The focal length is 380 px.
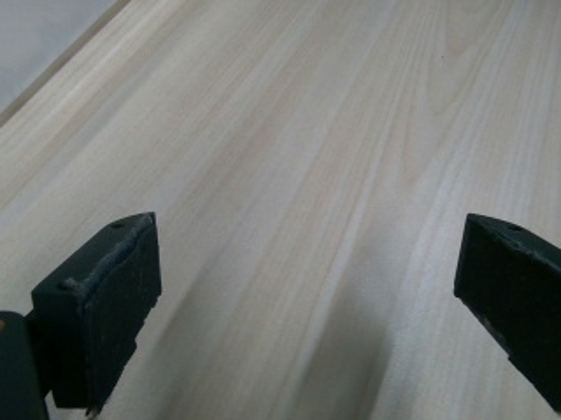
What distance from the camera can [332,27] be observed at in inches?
7.19

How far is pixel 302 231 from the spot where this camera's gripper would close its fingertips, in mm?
20

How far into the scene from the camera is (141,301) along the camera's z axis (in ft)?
0.263

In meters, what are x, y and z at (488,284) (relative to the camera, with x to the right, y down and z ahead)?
(0.046, 0.016, 0.084)

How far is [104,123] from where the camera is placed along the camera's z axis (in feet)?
0.468

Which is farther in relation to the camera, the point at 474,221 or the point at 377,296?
the point at 377,296

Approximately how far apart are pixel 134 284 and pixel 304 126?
100 millimetres

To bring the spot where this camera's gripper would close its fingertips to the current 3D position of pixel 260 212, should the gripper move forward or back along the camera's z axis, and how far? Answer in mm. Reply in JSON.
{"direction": "forward", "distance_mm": 22}

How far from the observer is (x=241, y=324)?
11.8 centimetres

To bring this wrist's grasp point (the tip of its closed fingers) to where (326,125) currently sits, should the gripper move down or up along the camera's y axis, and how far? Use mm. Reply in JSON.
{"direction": "up", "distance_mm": 42}

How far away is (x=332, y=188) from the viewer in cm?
14.3

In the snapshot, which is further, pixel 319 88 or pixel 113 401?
pixel 319 88

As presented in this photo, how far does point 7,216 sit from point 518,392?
17.3 cm

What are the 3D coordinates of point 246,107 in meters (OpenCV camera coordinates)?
(-0.014, -0.042, 0.155)

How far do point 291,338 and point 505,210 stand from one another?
0.098m

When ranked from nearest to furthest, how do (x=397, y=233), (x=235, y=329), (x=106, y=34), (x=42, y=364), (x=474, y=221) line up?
(x=42, y=364)
(x=474, y=221)
(x=235, y=329)
(x=397, y=233)
(x=106, y=34)

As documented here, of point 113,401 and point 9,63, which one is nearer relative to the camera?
point 113,401

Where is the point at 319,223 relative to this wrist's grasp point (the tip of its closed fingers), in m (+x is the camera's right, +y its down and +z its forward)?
(0.006, -0.003, 0.023)

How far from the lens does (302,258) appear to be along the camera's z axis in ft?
0.426

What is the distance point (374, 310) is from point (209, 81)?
0.111 m

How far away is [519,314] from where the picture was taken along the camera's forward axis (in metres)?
0.076

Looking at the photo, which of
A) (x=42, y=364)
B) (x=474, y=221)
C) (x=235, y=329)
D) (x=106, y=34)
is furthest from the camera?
(x=106, y=34)

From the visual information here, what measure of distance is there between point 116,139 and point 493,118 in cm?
15.9

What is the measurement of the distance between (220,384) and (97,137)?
9.7 cm

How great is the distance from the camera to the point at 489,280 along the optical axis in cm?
8.4

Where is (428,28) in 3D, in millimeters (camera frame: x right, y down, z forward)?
(74, -91, 191)

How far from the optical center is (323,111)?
0.159m
